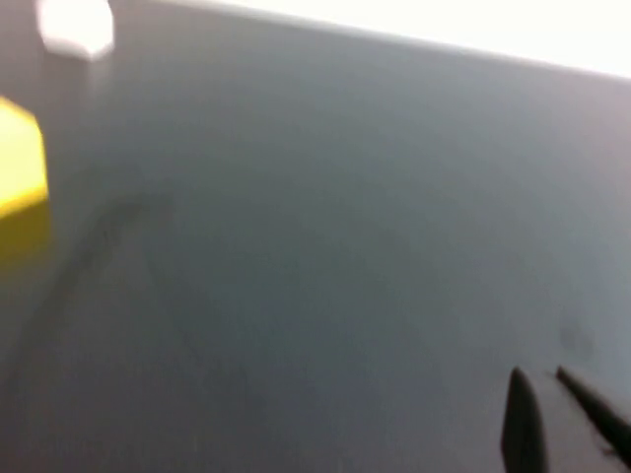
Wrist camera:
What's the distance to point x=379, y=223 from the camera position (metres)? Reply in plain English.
Approximately 0.300 m.
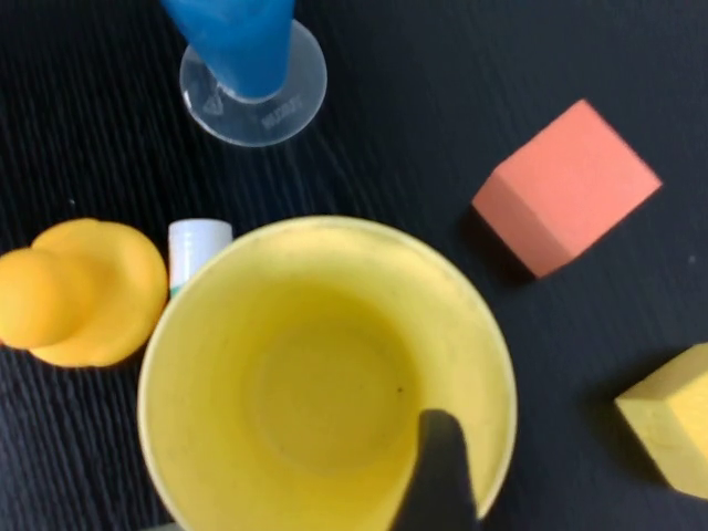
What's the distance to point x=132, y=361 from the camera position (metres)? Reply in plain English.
Approximately 0.235 m.
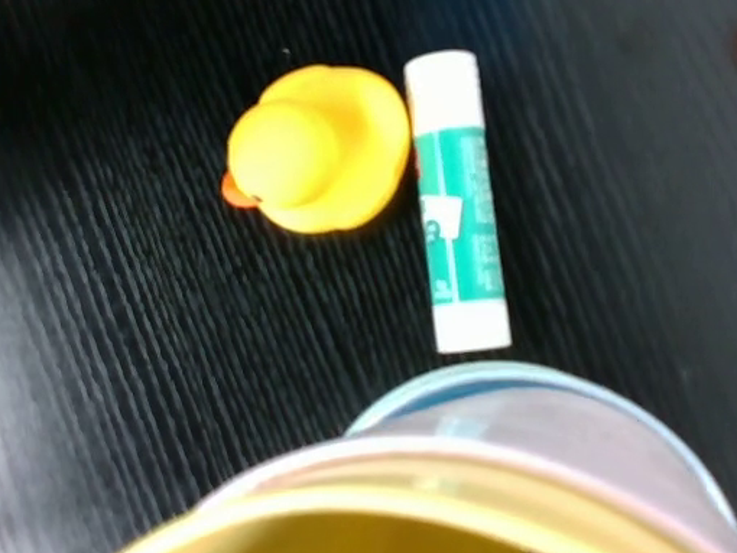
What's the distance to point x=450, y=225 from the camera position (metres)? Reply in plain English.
Approximately 0.246 m.
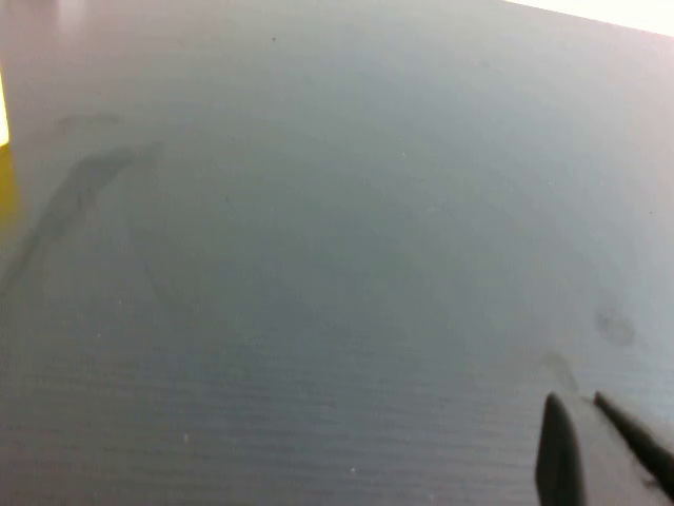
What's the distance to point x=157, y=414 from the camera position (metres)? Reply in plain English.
Approximately 0.180 m.
